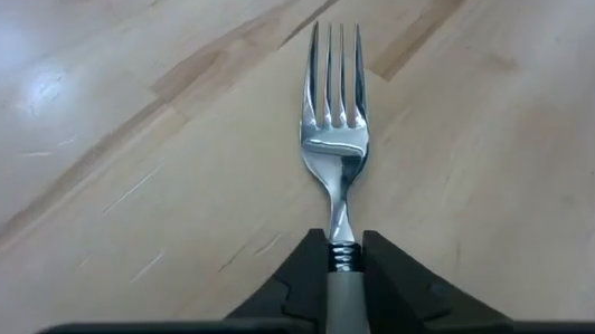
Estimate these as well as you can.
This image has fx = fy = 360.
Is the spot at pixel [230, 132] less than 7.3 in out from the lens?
yes
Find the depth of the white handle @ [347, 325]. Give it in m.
0.088 m
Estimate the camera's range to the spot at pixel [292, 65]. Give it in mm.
132 mm
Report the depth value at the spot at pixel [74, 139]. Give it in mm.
116 mm
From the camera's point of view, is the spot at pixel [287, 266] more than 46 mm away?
yes
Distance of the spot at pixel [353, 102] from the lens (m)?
0.122 m
